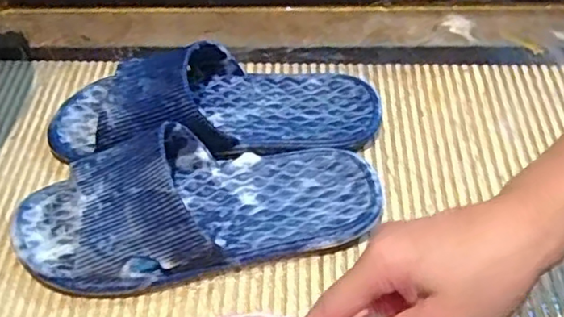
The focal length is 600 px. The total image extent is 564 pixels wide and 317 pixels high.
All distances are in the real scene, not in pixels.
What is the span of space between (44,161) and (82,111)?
0.056 m

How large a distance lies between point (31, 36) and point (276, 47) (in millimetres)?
270

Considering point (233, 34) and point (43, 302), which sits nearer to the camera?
point (43, 302)

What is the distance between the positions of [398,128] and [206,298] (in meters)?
0.223

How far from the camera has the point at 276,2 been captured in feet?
2.173

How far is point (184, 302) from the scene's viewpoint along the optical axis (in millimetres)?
425

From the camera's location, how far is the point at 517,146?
1.695 feet

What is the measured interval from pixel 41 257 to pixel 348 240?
8.81 inches

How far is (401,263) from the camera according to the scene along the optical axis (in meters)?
0.320

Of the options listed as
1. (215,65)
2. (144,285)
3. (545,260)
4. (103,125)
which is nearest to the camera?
(545,260)

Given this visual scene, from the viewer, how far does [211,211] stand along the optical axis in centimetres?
46.2

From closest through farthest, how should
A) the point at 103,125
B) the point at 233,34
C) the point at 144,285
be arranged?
the point at 144,285, the point at 103,125, the point at 233,34

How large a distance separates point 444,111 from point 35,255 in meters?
0.358

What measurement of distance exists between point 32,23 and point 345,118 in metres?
0.379

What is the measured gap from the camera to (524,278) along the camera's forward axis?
308mm

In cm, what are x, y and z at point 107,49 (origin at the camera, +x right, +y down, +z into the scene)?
(-18.5, -11.6, 62.4)

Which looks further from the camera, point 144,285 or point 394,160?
point 394,160

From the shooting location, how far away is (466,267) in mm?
312

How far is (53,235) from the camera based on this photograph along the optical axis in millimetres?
447

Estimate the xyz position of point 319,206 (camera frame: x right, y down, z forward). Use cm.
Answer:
(2.8, 3.7, 46.4)

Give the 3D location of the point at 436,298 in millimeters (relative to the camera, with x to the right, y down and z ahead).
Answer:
(77, 70, 312)

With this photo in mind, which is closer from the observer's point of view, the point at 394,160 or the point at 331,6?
the point at 394,160

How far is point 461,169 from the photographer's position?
1.637 feet
